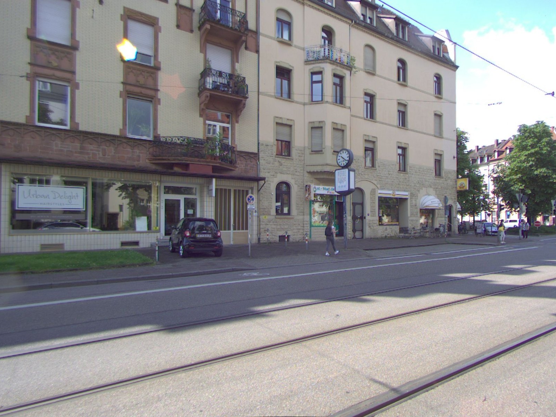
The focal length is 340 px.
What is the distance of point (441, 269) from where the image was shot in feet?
33.9

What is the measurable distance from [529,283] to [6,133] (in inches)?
720

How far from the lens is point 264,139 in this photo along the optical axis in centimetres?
2040

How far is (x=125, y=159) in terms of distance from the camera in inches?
642

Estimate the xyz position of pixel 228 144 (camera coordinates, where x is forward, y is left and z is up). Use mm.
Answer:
(19340, 2751, 3442)

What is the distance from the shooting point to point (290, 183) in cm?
2139

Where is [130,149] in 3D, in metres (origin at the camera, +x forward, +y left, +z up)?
(16.42, 6.94, 2.68)

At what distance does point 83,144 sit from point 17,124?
234 centimetres

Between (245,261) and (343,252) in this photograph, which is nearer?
(245,261)

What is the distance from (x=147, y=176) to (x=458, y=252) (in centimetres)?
1534

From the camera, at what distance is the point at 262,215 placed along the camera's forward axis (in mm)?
20194

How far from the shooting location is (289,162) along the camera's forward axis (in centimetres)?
2128

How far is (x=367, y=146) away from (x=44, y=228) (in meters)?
20.3

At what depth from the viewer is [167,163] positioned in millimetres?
17320

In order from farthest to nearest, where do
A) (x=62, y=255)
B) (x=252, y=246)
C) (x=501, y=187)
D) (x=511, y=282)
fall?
1. (x=501, y=187)
2. (x=252, y=246)
3. (x=62, y=255)
4. (x=511, y=282)

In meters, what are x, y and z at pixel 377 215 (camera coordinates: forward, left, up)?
(27.05, -7.98, -0.55)

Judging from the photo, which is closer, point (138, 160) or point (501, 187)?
point (138, 160)

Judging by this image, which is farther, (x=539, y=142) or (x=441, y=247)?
(x=539, y=142)

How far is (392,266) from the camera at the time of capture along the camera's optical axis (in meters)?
11.1

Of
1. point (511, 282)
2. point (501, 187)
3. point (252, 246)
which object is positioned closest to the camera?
point (511, 282)

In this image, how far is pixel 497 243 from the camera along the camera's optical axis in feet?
72.1

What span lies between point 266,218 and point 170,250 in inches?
272

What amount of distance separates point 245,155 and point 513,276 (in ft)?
47.2
